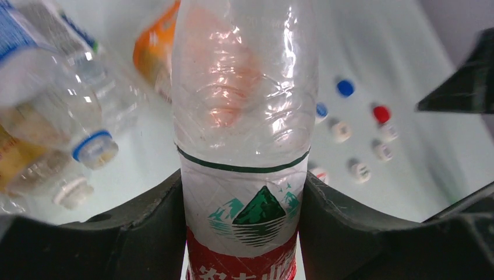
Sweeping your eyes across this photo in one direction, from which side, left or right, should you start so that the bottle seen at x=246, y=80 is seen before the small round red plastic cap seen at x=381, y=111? left
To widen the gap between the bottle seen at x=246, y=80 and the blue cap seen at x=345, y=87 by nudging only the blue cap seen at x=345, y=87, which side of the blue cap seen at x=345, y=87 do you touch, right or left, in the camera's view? left
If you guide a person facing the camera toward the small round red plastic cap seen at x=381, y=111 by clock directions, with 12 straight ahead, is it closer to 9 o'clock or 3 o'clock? 9 o'clock
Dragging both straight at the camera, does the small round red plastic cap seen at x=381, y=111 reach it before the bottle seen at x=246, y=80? no
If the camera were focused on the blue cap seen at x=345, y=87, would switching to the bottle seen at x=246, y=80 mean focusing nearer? yes
